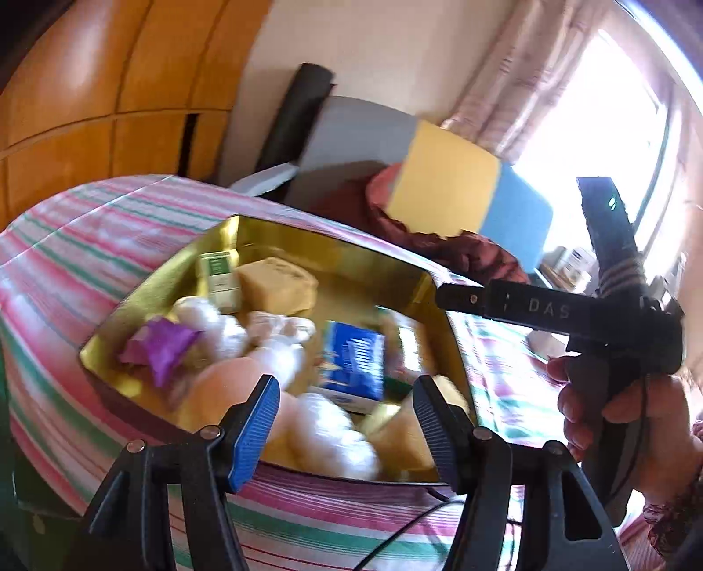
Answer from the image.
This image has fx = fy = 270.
In this picture, how far from the camera is the point at (433, 237), in inches? 35.2in
i need the depth for the point at (310, 81)
In inches, please. 32.3in
Need depth of the point at (417, 476) from the camera. In inches, please. 5.2in
